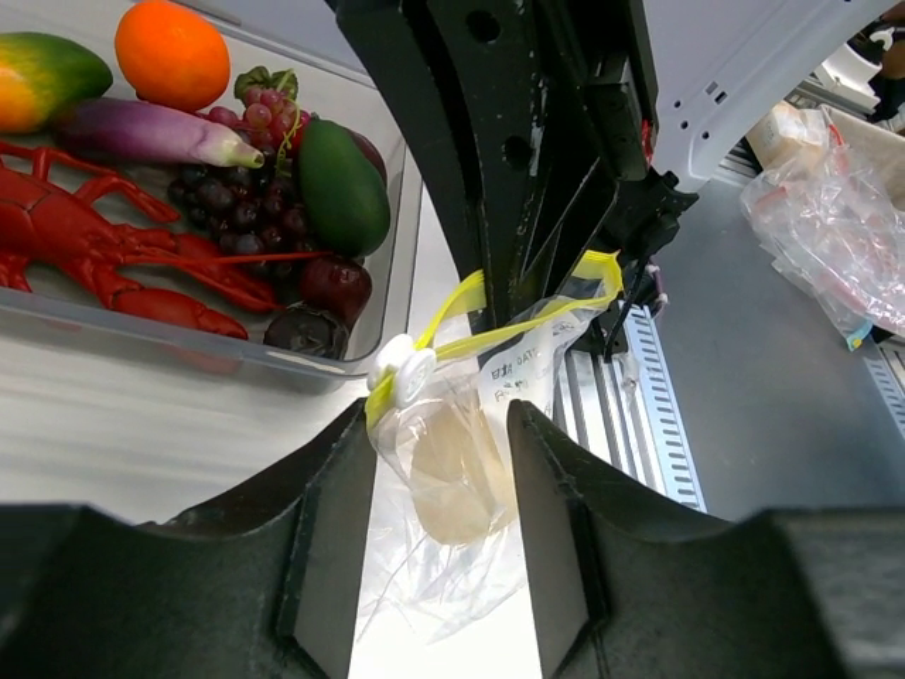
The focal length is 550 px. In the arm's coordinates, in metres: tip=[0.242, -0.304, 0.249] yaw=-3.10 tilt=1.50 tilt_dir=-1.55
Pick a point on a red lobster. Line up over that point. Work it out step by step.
Red lobster: at (51, 225)
Spot straight below the gripper: (416, 457)
Offset right in the picture ~ -0.201 m
Offset up in the picture ~ 0.187 m
Picture right, in the arm's axes = (cos(yaw), sin(yaw)) = (cos(-3.10), sin(-3.10)) = (-0.999, -0.042)
Picture up, in the arm's axes = (-sin(yaw), cos(yaw)) = (0.042, -0.999)
Move = offset right * picture right + offset up * picture up = -0.201 * (-0.999, -0.042) + 0.187 * (0.042, -0.999) = (0.209, -0.178) m
New position = tip + move = (0.242, -0.304) + (0.209, -0.178) = (0.451, -0.482) m
Length of the move = sqrt(0.209**2 + (-0.178)**2) = 0.275 m
Already lined up (within 0.02 m)? 0.275 >= 0.02, so no
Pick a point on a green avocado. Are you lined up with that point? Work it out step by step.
Green avocado: at (341, 184)
Spot straight below the gripper: (416, 457)
Offset right in the picture ~ -0.036 m
Offset up in the picture ~ 0.241 m
Picture right, in the arm's axes = (cos(yaw), sin(yaw)) = (cos(-3.10), sin(-3.10)) = (-0.999, -0.042)
Picture up, in the arm's axes = (-sin(yaw), cos(yaw)) = (0.042, -0.999)
Move = offset right * picture right + offset up * picture up = -0.036 * (-0.999, -0.042) + 0.241 * (0.042, -0.999) = (0.046, -0.239) m
New position = tip + move = (0.242, -0.304) + (0.046, -0.239) = (0.288, -0.543) m
Length of the move = sqrt(0.046**2 + (-0.239)**2) = 0.243 m
Lined up (within 0.02 m)? 0.243 >= 0.02, so no
